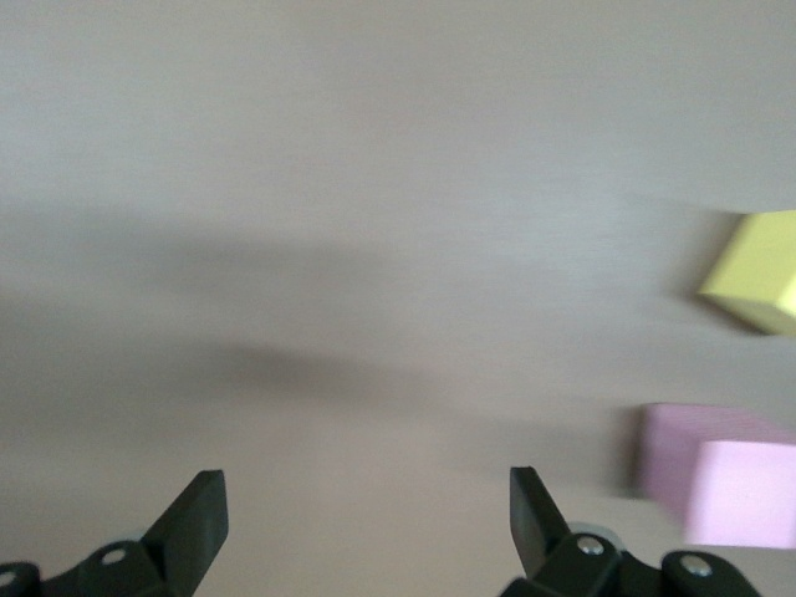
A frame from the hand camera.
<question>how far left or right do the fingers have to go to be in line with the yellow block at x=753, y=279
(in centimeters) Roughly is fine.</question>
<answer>22 centimeters to the right.</answer>
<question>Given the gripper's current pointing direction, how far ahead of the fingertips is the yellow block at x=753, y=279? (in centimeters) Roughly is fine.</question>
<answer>~12 centimeters.</answer>
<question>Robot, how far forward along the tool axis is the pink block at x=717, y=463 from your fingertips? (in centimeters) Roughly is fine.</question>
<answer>~10 centimeters.</answer>
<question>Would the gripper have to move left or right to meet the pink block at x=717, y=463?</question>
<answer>Right.</answer>
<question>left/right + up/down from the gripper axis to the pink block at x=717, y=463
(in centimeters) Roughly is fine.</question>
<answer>19 centimeters to the right / 4 centimeters down.</answer>
